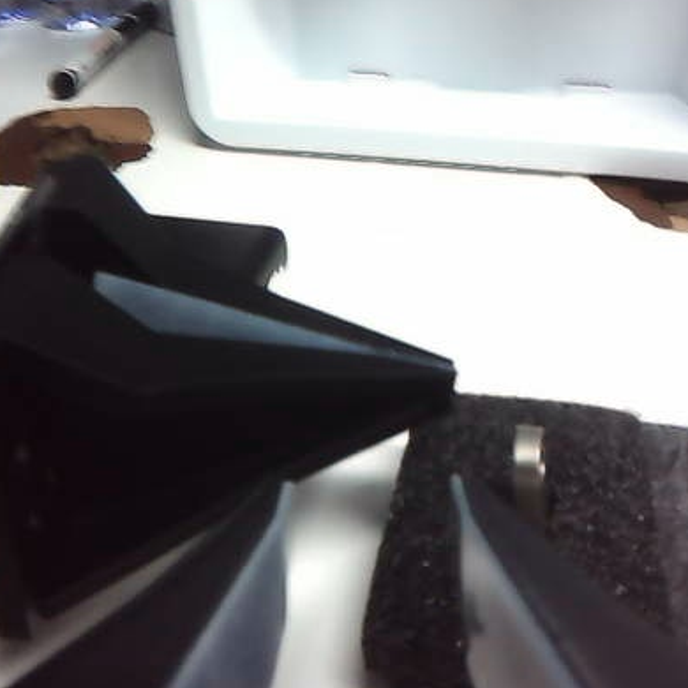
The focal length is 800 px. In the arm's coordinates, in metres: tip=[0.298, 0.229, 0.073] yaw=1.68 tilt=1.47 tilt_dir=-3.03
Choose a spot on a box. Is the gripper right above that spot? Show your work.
Box: at (591, 18)
Spot straight below the gripper: below the image
Error right in the image: about 0.100 m
Error up in the image: about 0.282 m
Image right, in the arm's axes = (cos(yaw), sin(yaw)) = (cos(1.68), sin(1.68)) = (-0.109, 0.994)
Image up, in the arm's axes = (-sin(yaw), cos(yaw)) = (-0.994, -0.109)
Move = error right * image right + error up * image up = 0.100 * (-0.109, 0.994) + 0.282 * (-0.994, -0.109) = (-0.291, 0.069) m
Target = tip + move = (0.298, 0.229) + (-0.291, 0.069) = (0.007, 0.298) m
Distance to move = sqrt((-0.291)^2 + 0.069^2) = 0.299 m
Lined up (within 0.02 m)? 0.299 >= 0.02, so no
